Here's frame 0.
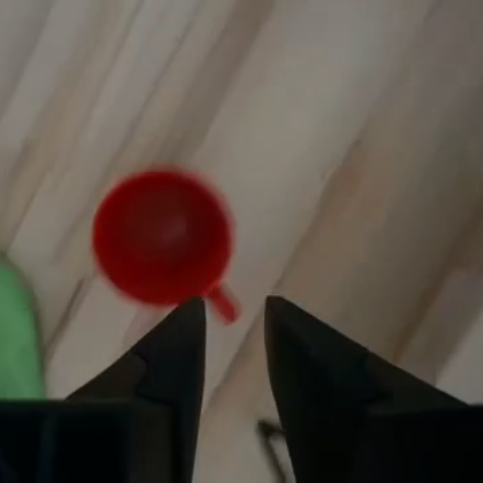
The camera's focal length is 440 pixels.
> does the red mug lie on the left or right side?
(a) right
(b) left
b
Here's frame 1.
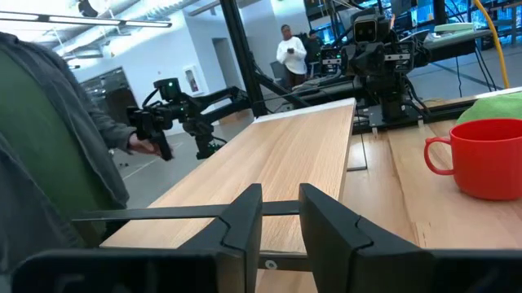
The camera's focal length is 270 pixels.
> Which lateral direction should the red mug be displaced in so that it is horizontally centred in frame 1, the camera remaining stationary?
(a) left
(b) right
a
